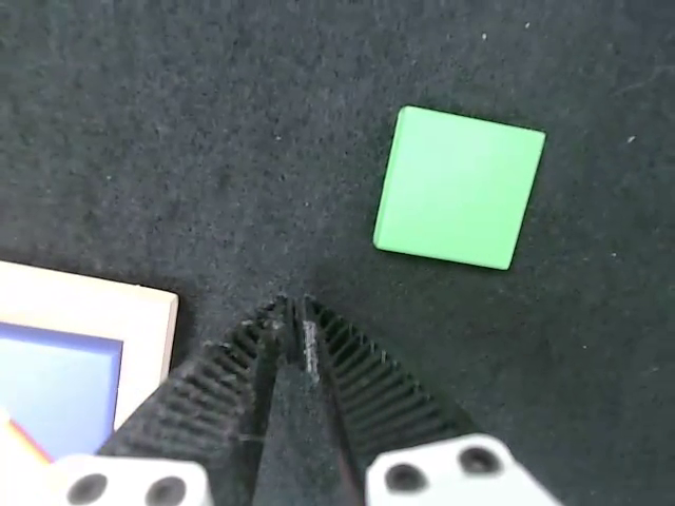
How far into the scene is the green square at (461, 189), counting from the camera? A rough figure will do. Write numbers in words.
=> Twelve centimetres.
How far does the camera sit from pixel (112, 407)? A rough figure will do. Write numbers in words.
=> Thirteen centimetres.
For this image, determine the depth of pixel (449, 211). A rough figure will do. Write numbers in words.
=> Twelve centimetres.
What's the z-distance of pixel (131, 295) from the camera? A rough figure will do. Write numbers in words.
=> Thirteen centimetres.
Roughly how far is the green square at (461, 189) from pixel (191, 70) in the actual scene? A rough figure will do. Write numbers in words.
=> Seven centimetres.
